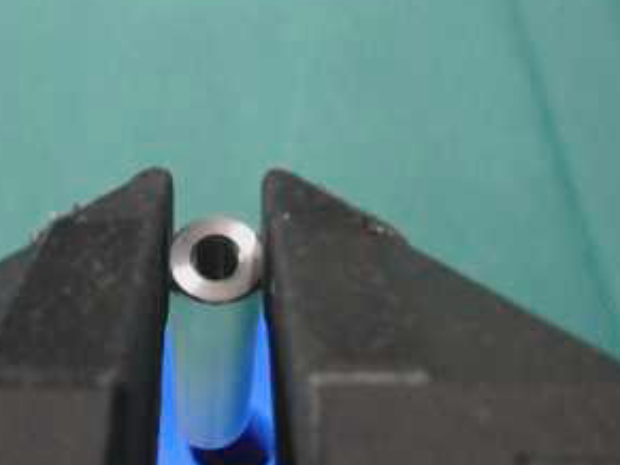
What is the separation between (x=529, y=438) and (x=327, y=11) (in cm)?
24.1

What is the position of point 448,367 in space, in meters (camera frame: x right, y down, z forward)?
(0.010, 0.010, 0.099)

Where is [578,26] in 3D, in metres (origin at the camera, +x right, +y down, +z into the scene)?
(0.062, -0.048, 0.323)

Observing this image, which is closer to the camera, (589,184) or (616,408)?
(616,408)

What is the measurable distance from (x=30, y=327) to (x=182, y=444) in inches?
4.81

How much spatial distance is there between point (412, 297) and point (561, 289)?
7.20 inches

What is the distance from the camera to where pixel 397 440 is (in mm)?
89

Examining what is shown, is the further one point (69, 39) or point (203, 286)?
point (69, 39)

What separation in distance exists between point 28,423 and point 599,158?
233 mm

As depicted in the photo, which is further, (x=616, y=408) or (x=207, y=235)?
(x=207, y=235)

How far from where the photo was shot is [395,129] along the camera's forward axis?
1.006ft

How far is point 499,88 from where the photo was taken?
314mm

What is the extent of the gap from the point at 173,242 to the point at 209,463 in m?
0.09

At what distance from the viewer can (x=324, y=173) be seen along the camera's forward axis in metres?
0.30

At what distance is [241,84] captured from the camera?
0.31 m

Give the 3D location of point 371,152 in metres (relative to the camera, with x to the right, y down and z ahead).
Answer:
(0.013, -0.017, 0.303)

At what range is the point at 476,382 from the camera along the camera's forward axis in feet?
0.32

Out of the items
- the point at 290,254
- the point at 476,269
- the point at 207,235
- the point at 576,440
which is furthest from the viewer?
the point at 476,269

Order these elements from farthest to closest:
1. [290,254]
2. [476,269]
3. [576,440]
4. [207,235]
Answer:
1. [476,269]
2. [207,235]
3. [290,254]
4. [576,440]

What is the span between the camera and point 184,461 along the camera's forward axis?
8.78 inches

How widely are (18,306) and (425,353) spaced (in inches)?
1.28

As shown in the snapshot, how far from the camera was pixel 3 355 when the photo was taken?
3.94 inches

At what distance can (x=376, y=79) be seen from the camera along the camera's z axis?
0.31 metres
